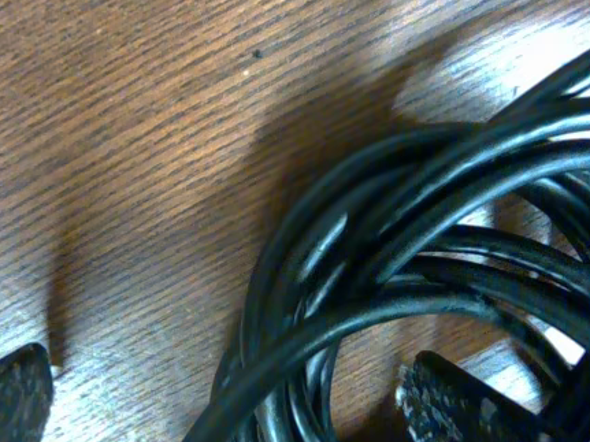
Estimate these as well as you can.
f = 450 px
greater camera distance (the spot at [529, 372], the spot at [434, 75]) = The spot at [529, 372].
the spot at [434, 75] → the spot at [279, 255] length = 50 mm.
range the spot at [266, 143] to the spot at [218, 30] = 24 mm.
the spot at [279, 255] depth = 85 mm.
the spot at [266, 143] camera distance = 93 mm.
